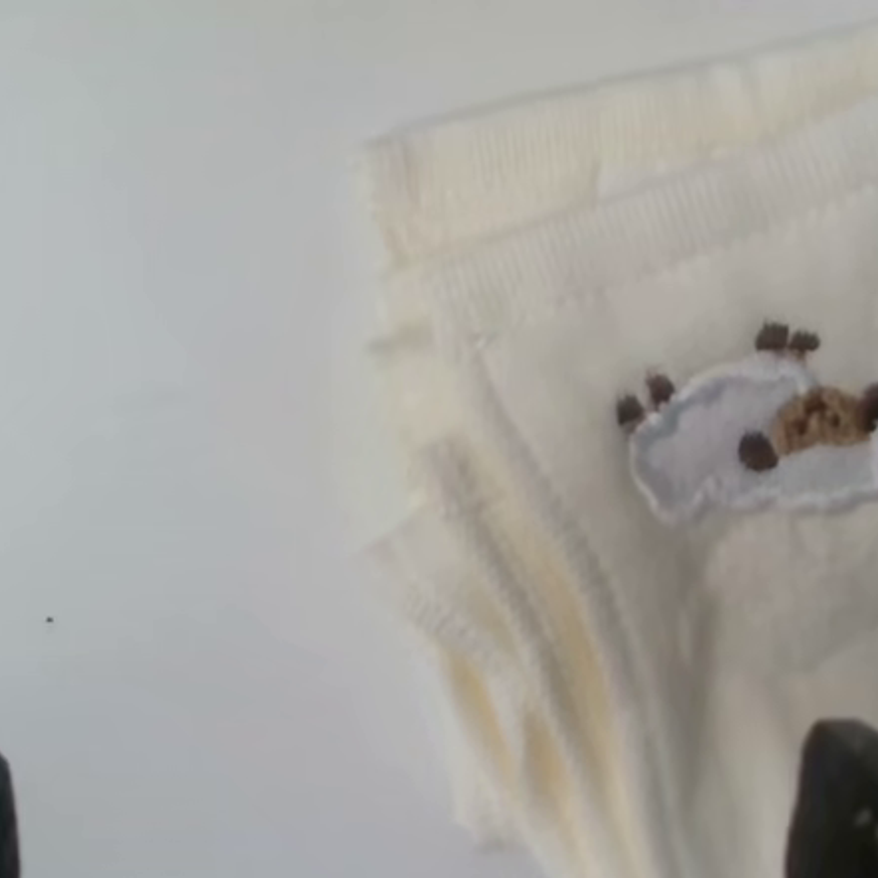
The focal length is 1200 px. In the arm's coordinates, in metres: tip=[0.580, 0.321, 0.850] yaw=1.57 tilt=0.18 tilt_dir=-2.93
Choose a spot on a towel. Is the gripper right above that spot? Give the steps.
Towel: pixel (672, 348)
Spot straight below the gripper: (392, 504)
Offset right in the image ≈ 0.051 m
Offset up in the image ≈ 0.031 m
Image right, in the arm's axes = (cos(yaw), sin(yaw)) = (cos(1.57), sin(1.57)) = (0.001, 1.000)
Image up, in the arm's axes = (-sin(yaw), cos(yaw)) = (-1.000, 0.001)
Move = offset right × image right + offset up × image up = 0.051 × (0.001, 1.000) + 0.031 × (-1.000, 0.001) = (-0.031, 0.051) m
New position = tip + move = (0.580, 0.321) + (-0.031, 0.051) = (0.549, 0.372) m
Distance to move = √((-0.031)² + 0.051²) = 0.060 m
Lined up (within 0.02 m)? 0.060 ≥ 0.02, so no
